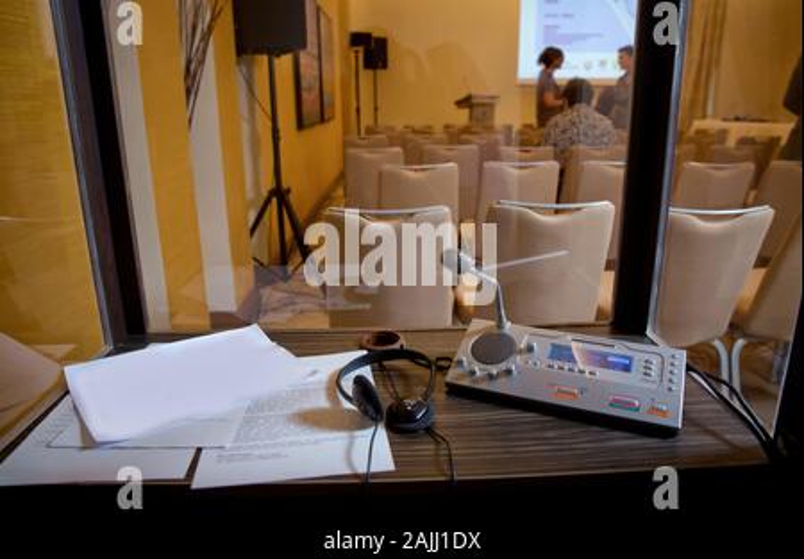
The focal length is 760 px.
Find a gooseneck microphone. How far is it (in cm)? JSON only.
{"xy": [501, 334], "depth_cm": 100.9}
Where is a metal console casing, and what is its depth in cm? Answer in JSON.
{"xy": [572, 374], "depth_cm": 93.8}
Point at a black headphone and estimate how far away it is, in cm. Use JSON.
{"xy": [399, 406], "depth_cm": 91.8}
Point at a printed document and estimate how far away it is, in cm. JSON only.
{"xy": [299, 434], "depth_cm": 89.3}
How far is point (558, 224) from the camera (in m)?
1.929
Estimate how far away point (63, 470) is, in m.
0.836
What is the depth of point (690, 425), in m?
0.905
